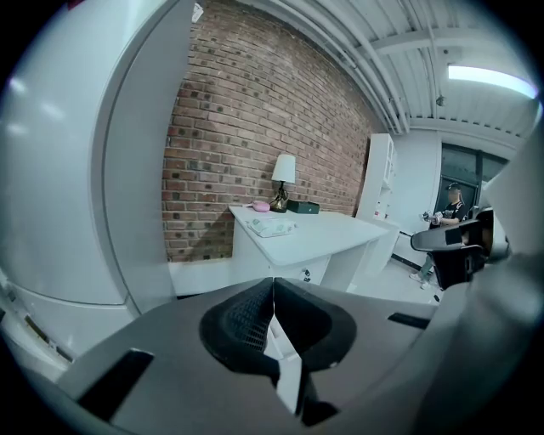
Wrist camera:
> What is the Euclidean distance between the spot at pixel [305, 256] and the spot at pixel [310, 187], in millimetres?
960mm.
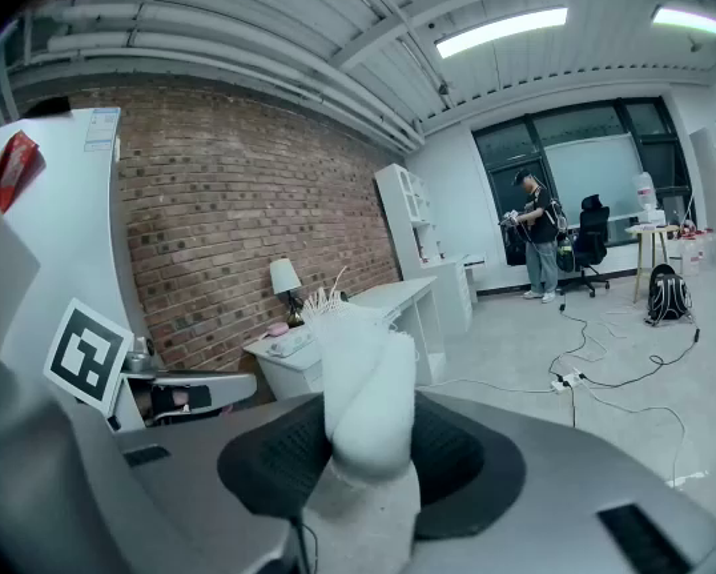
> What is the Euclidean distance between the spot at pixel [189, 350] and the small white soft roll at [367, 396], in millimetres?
1139mm.
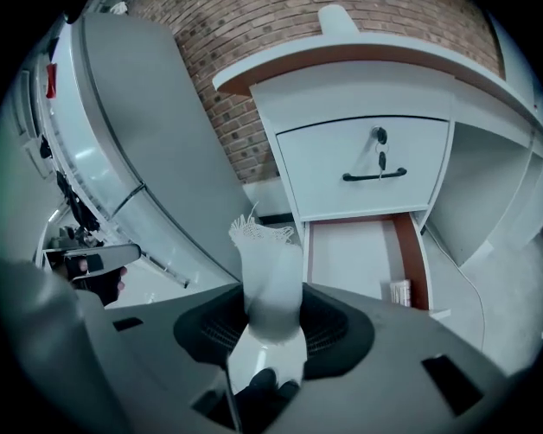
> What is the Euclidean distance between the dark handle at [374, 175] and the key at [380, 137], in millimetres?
65mm.
